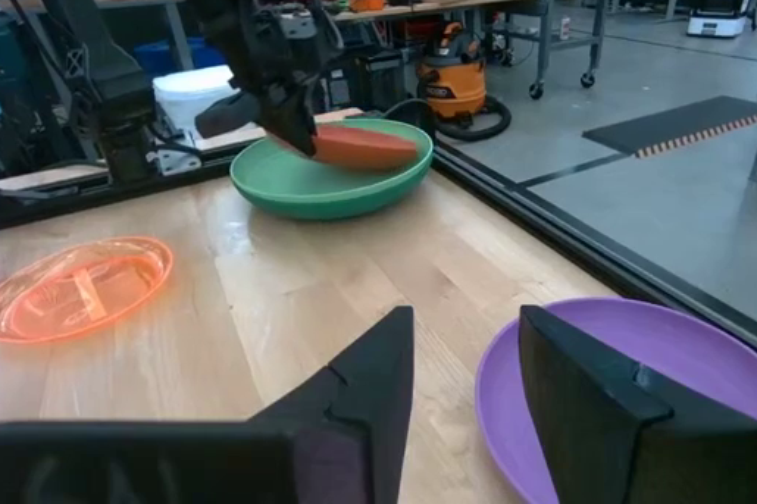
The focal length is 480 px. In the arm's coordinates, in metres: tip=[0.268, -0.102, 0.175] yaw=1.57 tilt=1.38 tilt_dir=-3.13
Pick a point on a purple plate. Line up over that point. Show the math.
Purple plate: pixel (695, 360)
Where the gripper would land: below the image
Gap right in the image ≈ 0.170 m
Gap up in the image ≈ 0.149 m
Image right, in the arm's axes = (cos(yaw), sin(yaw)) = (cos(1.57), sin(1.57)) = (0.001, 1.000)
Image up, in the arm's axes = (-sin(yaw), cos(yaw)) = (-1.000, 0.001)
Move = gap right × image right + gap up × image up = 0.170 × (0.001, 1.000) + 0.149 × (-1.000, 0.001) = (-0.149, 0.170) m
New position = tip + move = (0.268, -0.102) + (-0.149, 0.170) = (0.119, 0.068) m
Distance to move = √((-0.149)² + 0.170²) = 0.226 m
Lined up before the move (within 0.02 m)? 0.226 ≥ 0.02, so no
